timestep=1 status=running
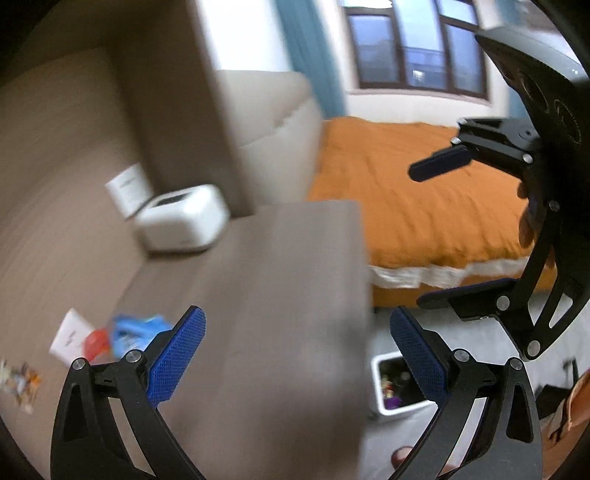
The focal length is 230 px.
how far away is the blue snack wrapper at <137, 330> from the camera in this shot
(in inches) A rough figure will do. 8 in
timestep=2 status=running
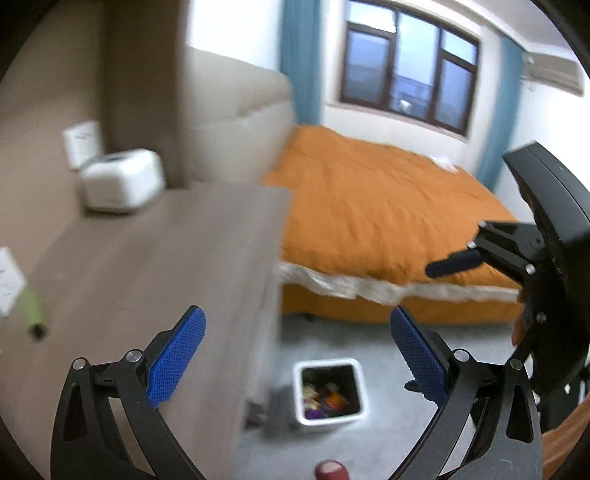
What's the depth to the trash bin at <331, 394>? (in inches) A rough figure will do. 28 in
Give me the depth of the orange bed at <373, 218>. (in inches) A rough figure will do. 34 in
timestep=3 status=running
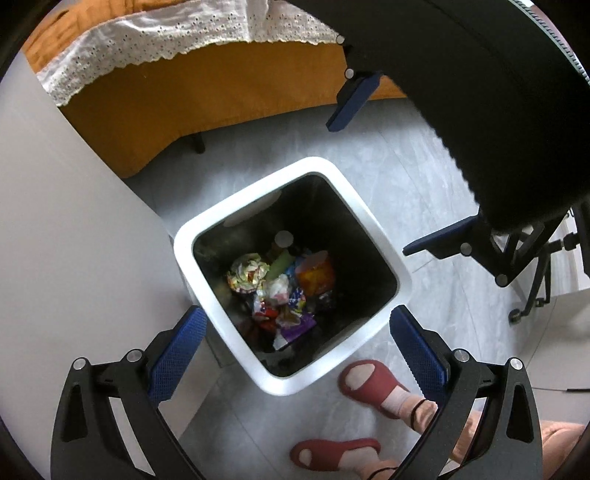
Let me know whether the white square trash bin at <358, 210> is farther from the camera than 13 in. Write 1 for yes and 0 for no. 0
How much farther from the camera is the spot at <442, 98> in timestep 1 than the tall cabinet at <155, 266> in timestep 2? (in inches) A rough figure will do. 53 in
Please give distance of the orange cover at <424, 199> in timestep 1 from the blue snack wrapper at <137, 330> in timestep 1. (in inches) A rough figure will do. 39 in
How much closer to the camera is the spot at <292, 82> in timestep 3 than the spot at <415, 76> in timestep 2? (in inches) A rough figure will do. 49 in
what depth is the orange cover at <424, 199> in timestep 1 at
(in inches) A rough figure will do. 32 in
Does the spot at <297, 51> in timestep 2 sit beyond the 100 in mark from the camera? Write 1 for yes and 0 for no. 0
